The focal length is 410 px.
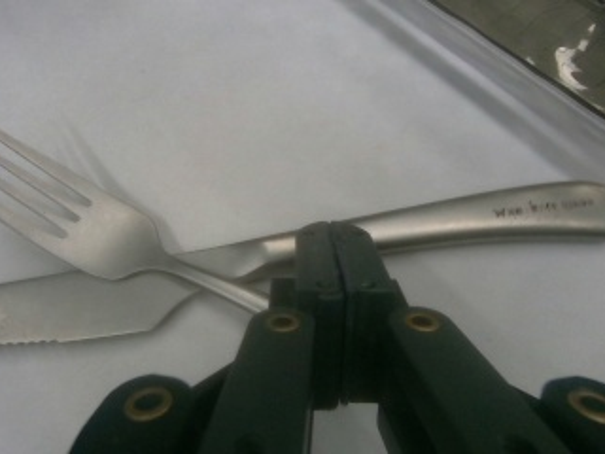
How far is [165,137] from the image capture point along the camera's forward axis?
0.460ft

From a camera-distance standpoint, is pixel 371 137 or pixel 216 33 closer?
pixel 371 137

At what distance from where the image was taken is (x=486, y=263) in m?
0.120

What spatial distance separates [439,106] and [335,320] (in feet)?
0.320

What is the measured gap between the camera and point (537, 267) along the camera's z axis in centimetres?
11.9

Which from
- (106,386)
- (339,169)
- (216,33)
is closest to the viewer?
(106,386)

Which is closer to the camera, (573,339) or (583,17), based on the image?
(573,339)

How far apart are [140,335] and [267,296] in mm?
43

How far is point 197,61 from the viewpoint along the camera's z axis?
0.501ft

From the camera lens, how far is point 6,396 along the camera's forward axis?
0.360 ft

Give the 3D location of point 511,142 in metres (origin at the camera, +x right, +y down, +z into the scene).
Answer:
(0.068, -0.027, 0.135)

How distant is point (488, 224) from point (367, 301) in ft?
0.219

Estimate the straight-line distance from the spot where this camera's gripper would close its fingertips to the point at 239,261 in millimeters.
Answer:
23

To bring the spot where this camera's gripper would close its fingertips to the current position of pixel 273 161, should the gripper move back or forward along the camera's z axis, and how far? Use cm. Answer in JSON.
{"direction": "forward", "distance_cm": 2.3}

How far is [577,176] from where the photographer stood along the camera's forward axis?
5.09 inches

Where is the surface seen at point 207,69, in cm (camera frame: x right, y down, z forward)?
(-3.5, -5.9, 15.1)

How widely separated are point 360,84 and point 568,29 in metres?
0.074

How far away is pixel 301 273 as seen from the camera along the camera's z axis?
0.080 metres

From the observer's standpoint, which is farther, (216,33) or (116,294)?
(216,33)

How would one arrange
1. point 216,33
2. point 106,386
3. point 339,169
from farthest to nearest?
1. point 216,33
2. point 339,169
3. point 106,386

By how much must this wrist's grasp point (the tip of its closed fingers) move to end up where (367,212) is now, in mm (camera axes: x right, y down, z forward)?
(14, -11, 15)

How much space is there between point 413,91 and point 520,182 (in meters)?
0.047

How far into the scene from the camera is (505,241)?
12.2 cm

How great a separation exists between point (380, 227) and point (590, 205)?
6.2 centimetres

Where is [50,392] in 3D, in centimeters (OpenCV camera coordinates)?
(-6.9, 4.5, 11.0)

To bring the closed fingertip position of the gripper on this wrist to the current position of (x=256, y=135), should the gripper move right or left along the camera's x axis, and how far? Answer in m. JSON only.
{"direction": "left", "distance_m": 0.022}

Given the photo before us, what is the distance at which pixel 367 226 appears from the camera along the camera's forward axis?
12.3 centimetres
